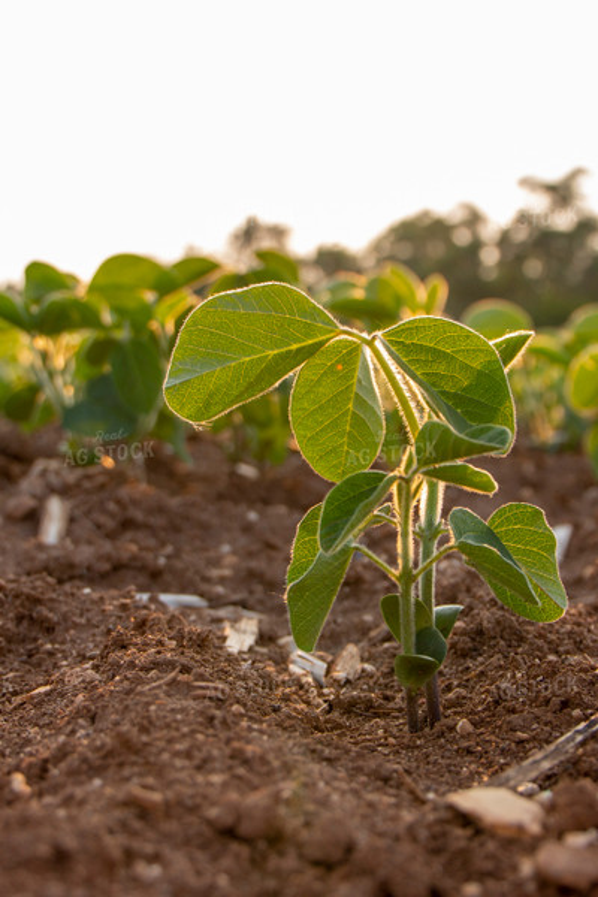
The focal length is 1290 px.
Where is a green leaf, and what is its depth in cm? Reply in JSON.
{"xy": [242, 347], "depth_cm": 37.6}
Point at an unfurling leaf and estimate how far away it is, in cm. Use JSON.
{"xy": [313, 580], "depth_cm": 38.2}
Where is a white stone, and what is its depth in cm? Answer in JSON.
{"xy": [500, 811], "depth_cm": 33.6}
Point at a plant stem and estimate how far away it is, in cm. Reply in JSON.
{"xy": [405, 583], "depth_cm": 39.0}
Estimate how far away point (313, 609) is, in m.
0.385
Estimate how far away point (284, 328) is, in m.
0.374
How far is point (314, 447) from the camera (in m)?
0.399
